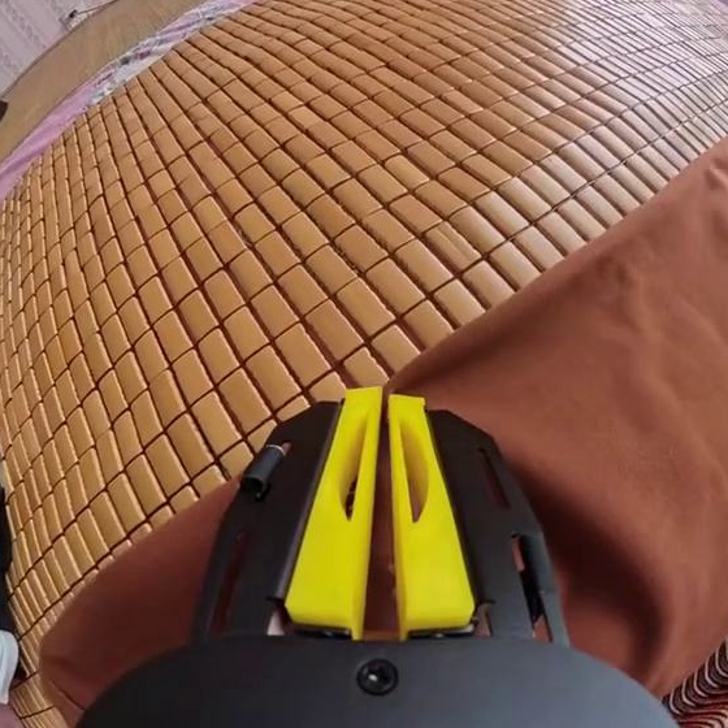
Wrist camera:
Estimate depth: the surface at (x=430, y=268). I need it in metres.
0.267

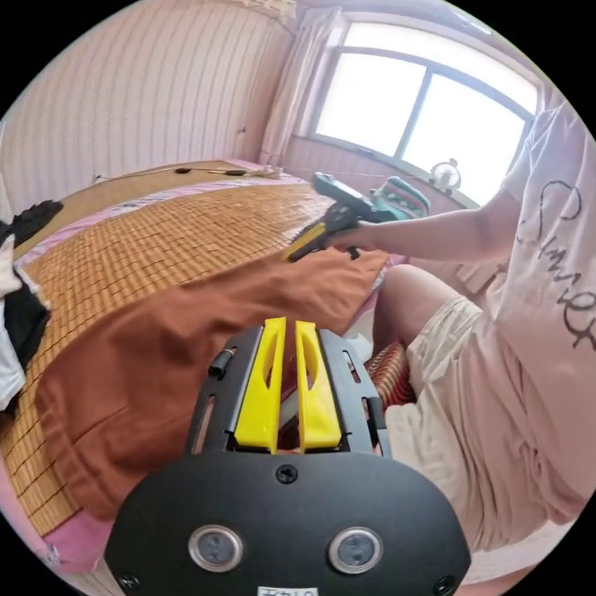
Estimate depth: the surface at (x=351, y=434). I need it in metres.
0.058

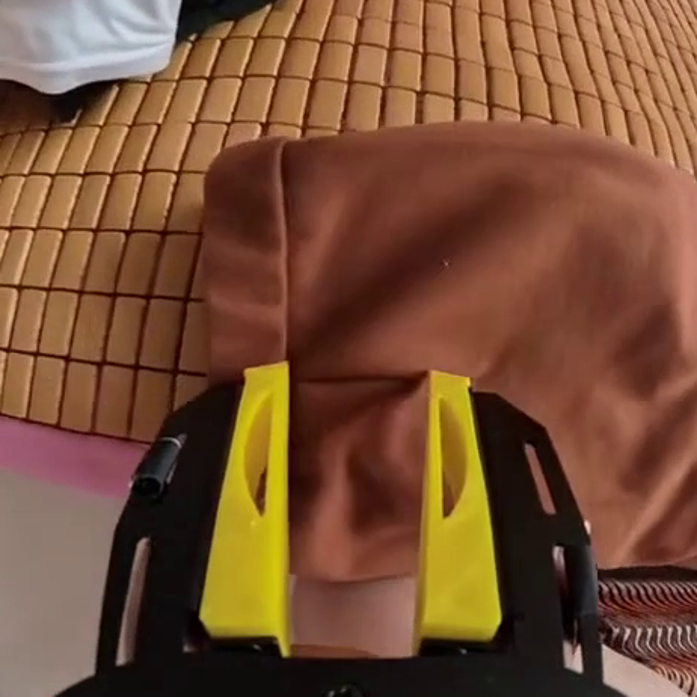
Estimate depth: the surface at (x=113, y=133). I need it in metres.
0.291

